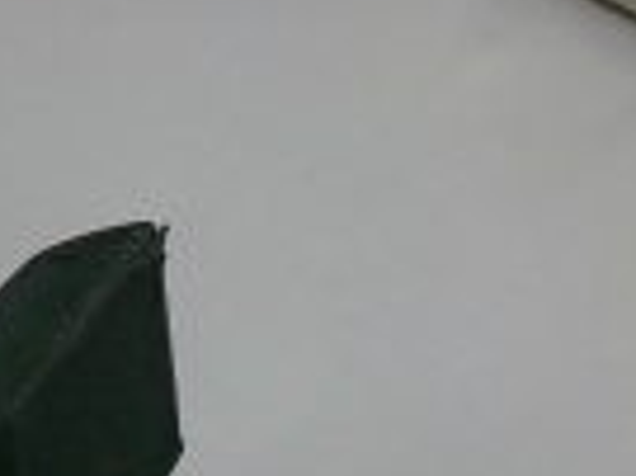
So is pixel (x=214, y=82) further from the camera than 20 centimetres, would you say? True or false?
True

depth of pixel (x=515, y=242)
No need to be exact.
34 centimetres

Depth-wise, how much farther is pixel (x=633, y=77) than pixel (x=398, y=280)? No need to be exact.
11 centimetres

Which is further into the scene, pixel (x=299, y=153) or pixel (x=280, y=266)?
Pixel (x=299, y=153)

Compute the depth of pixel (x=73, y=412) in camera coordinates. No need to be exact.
8 centimetres

